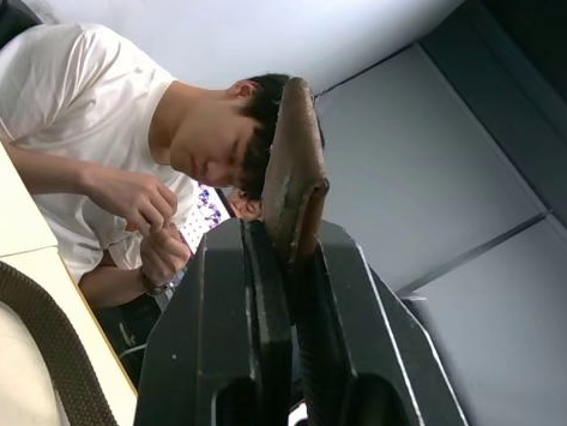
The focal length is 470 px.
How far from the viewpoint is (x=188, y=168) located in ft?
2.756

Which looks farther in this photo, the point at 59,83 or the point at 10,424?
the point at 59,83

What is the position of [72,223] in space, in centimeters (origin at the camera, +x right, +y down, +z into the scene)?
(-38.4, 2.0, 83.2)

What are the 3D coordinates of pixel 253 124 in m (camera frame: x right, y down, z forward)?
(-0.052, -0.150, 0.802)

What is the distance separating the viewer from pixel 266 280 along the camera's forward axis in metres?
0.073

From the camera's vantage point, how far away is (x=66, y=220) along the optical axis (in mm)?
824

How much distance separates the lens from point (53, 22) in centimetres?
89.3

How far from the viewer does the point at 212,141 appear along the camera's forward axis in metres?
0.808

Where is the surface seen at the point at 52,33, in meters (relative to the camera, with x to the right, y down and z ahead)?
(-0.377, -0.294, 0.739)

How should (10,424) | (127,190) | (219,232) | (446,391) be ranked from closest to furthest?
(446,391), (219,232), (10,424), (127,190)

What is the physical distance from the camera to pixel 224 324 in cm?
6.2

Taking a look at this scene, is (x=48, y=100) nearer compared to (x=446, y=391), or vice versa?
(x=446, y=391)

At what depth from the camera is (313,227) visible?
0.071 m

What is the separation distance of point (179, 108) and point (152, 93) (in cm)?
5.5

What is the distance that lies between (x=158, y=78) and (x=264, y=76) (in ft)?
0.628

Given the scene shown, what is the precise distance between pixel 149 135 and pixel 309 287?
813 millimetres

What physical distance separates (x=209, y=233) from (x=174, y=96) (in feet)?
2.651

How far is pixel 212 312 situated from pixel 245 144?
0.751m

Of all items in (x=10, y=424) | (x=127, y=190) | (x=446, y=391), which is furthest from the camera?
(x=127, y=190)

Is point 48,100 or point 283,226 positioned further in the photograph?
point 48,100

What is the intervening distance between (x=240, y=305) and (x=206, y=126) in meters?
0.775

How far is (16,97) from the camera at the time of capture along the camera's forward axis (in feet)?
2.370

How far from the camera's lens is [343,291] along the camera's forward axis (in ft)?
0.226
